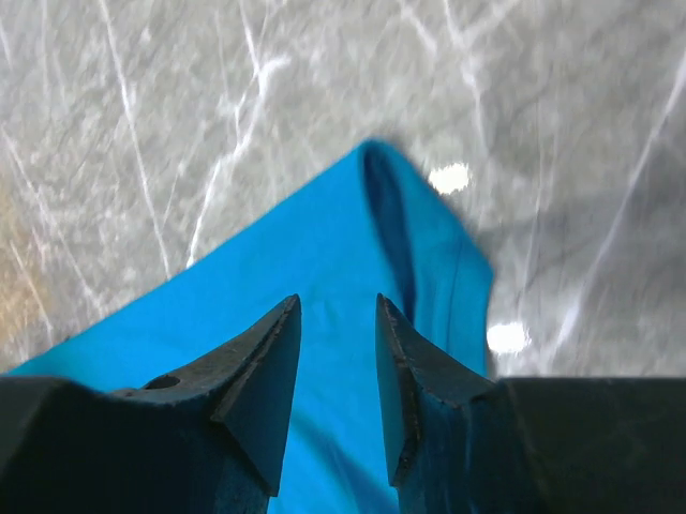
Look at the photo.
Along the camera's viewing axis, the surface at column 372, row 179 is 18.6 cm out.
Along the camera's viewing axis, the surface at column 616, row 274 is 14.7 cm out.
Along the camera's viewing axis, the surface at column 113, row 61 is 26.9 cm out.
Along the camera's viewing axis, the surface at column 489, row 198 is 16.5 cm out.
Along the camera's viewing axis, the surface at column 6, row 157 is 38.7 cm out.
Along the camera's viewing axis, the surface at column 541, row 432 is 3.1 cm out.
